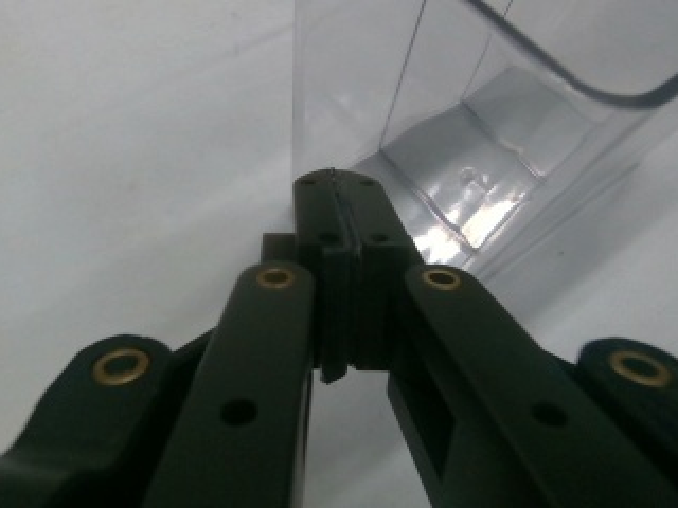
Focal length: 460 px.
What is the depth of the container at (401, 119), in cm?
17.8
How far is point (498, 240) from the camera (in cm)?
15.3
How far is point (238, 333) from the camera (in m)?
0.068
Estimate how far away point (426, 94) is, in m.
0.182
